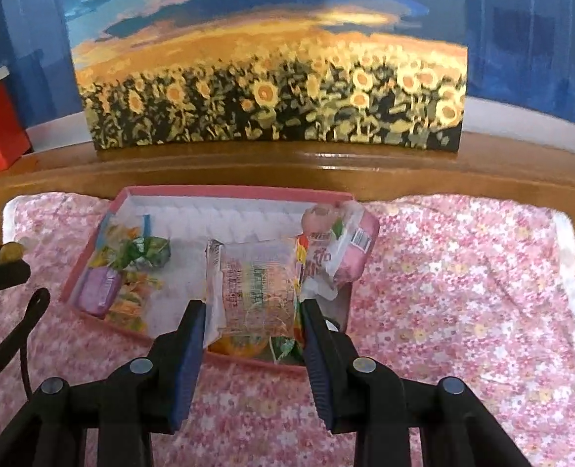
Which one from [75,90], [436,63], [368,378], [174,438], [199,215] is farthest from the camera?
[75,90]

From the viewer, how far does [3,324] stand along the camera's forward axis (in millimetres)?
238

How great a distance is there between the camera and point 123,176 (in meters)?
0.35

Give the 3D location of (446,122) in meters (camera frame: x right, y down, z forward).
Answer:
(0.175, -0.118, 0.282)

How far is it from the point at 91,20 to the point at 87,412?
0.43m

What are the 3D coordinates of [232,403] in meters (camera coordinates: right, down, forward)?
(-0.039, 0.129, 0.201)

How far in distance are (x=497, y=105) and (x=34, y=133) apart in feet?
2.82

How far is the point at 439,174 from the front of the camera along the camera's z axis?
0.29 m

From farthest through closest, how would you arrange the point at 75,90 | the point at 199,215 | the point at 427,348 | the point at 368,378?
the point at 75,90 → the point at 199,215 → the point at 427,348 → the point at 368,378

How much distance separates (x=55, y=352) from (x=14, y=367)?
68 millimetres

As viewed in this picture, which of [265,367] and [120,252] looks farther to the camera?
[120,252]

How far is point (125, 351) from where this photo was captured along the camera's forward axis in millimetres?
233

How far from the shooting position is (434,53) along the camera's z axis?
0.24 metres

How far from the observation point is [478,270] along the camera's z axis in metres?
0.26

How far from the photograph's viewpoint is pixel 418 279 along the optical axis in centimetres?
26.6

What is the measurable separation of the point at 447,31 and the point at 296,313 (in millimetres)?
301

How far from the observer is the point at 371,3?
0.23 metres

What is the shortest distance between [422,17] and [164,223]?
363mm

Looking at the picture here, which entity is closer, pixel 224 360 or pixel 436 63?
pixel 224 360

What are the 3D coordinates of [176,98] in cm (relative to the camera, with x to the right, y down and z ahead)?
(-12.9, -16.2, 32.1)

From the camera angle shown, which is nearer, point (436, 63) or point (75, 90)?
point (436, 63)

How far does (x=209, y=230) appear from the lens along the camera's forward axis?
1.056 ft

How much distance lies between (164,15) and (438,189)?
36.2cm
